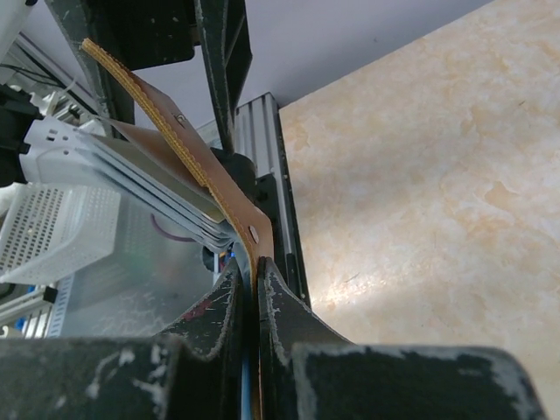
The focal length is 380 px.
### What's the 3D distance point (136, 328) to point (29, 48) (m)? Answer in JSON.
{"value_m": 0.484}

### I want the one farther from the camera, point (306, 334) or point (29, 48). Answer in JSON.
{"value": "point (29, 48)"}

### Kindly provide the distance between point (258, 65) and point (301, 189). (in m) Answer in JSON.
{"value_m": 0.272}

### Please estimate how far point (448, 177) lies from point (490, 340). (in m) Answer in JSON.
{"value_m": 0.196}

